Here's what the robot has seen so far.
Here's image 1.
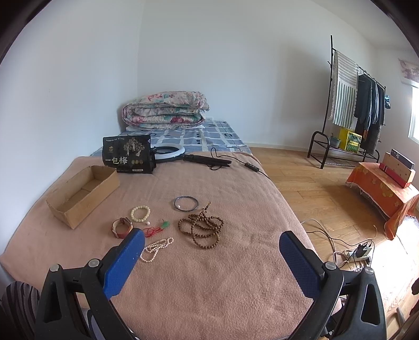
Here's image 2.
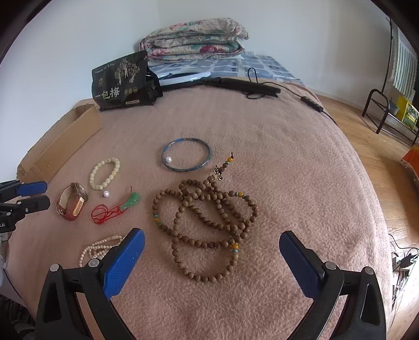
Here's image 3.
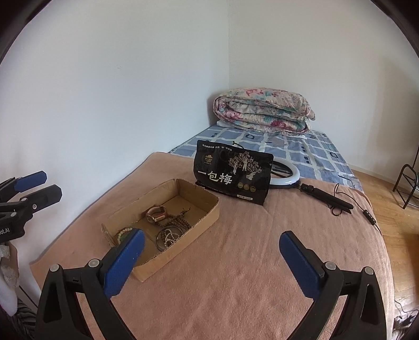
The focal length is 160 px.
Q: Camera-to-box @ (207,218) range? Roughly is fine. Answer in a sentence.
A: Relative to the camera, the box @ (207,218) sits at a depth of 34 cm.
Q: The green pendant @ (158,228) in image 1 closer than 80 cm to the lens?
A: Yes
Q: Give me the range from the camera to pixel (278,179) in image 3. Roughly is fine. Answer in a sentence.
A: Measured from the camera, pixel (278,179) in image 3 is 50 cm away.
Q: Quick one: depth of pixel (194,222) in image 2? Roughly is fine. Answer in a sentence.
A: In camera coordinates, pixel (194,222) in image 2 has a depth of 16 cm.
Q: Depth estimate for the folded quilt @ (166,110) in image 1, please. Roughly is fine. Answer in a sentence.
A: The camera depth at the folded quilt @ (166,110) in image 1 is 127 cm.
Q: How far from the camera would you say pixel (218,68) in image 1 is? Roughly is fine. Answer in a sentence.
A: Relative to the camera, pixel (218,68) in image 1 sits at a depth of 153 cm.
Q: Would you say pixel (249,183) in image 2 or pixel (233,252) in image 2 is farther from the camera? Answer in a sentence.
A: Out of pixel (249,183) in image 2 and pixel (233,252) in image 2, the one further from the camera is pixel (249,183) in image 2.
